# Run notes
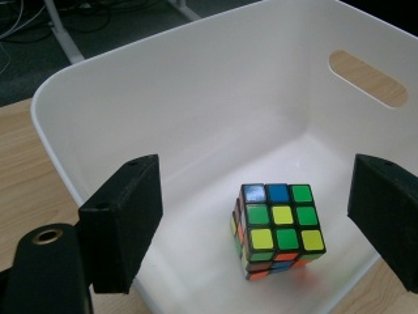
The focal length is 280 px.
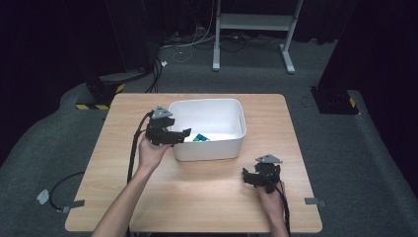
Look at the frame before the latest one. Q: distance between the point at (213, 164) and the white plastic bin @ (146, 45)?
Around 145 millimetres, point to point.
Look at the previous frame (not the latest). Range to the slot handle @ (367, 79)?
Roughly 427 millimetres from the viewpoint.
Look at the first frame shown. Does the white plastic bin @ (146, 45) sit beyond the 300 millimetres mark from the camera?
no
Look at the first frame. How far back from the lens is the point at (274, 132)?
About 338 millimetres.
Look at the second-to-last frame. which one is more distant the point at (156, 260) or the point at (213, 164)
The farther one is the point at (213, 164).
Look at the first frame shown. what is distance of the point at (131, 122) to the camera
Roughly 225 millimetres from the viewpoint.
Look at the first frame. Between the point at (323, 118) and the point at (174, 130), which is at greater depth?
I think the point at (323, 118).
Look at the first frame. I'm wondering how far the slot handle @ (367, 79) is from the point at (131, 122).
roughly 381 millimetres
